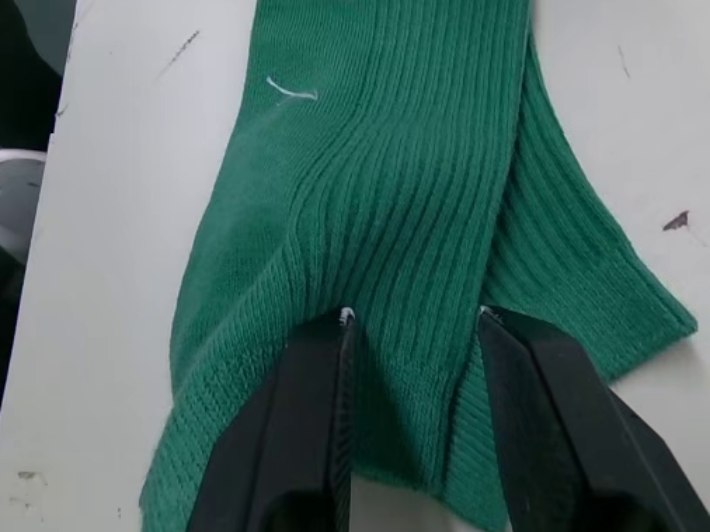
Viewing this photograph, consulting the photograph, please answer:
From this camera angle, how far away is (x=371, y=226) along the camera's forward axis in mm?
105

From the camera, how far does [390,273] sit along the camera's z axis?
104 millimetres

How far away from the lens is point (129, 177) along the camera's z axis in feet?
0.52

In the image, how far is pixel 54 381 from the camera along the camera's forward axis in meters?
0.14

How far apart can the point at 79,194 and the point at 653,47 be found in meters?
0.16

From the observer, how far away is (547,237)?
11.6 centimetres

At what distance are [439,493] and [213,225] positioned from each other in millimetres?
73

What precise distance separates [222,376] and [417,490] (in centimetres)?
4.3

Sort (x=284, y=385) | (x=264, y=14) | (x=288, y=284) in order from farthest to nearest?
(x=264, y=14) → (x=288, y=284) → (x=284, y=385)

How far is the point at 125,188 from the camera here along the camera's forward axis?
158 mm

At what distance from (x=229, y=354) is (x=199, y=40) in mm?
129

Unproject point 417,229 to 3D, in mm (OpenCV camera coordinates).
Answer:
(12, -7, 107)

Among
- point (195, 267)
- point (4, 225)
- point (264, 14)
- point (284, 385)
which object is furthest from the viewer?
point (4, 225)

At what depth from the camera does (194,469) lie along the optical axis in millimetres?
81

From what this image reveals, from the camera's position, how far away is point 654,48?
5.56 inches

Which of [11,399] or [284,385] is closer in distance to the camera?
[284,385]

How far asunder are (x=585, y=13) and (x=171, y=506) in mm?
155

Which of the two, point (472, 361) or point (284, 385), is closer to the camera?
point (284, 385)

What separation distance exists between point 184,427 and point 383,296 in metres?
0.04

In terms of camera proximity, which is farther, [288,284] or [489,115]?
[489,115]

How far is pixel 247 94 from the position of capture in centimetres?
15.6

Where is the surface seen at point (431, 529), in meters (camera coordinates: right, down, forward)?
(0.014, 0.048, 0.100)

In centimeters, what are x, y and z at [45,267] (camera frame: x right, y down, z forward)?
(-8.4, 0.0, 15.2)
